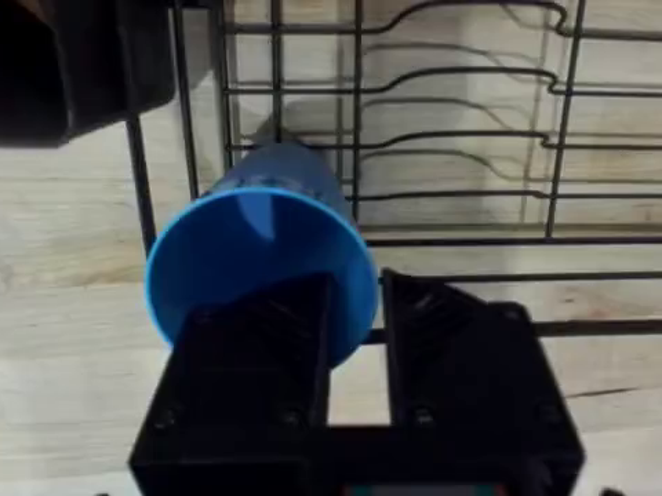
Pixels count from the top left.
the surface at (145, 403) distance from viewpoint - 33 cm.
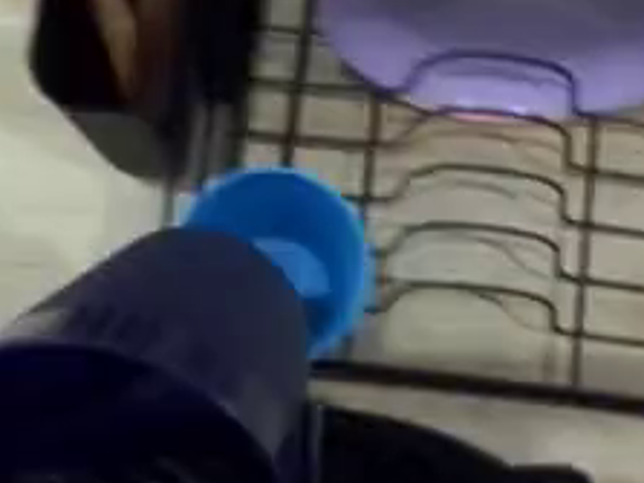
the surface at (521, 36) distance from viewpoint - 49 cm.
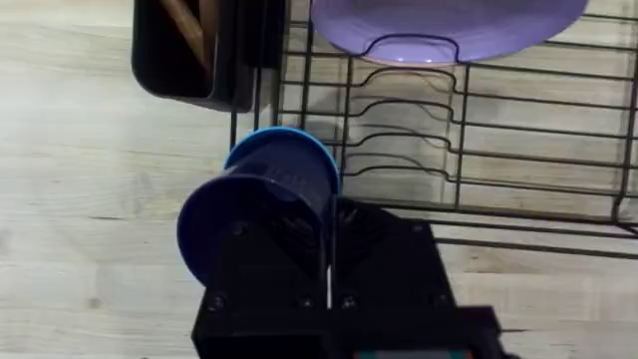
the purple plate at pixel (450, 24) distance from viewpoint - 29 cm.
